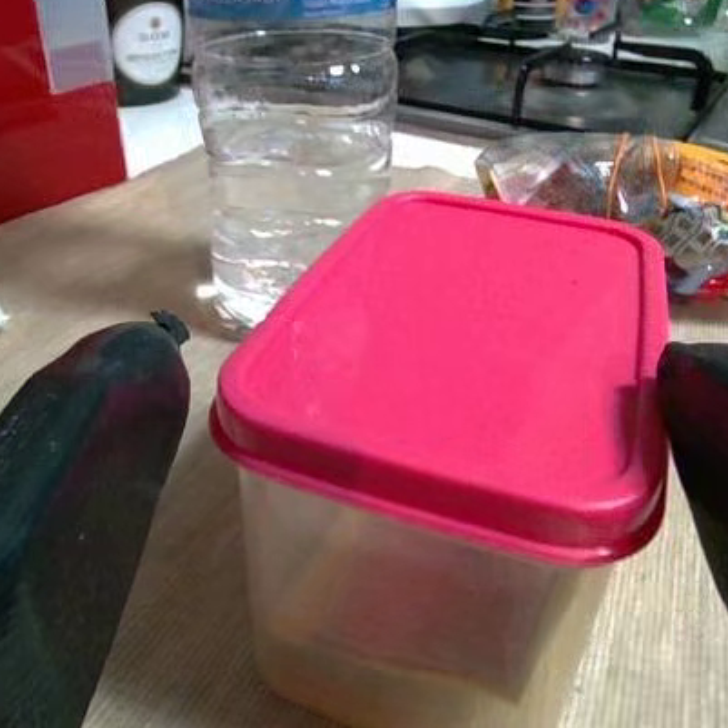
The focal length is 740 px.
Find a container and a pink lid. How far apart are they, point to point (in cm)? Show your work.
Container: pixel (434, 420), depth ≈ 10.4 cm
Pink lid: pixel (451, 378), depth ≈ 11.3 cm
Offset across the image ≈ 0.6 cm
Depth offset = 11.3 − 10.4 = 0.9 cm
Distance = √(offset across the image² + depth offset²) = √(0.6² + 0.9²) = 1.1 cm
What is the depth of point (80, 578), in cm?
6.7
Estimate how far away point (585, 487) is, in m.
0.091
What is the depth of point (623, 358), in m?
0.116
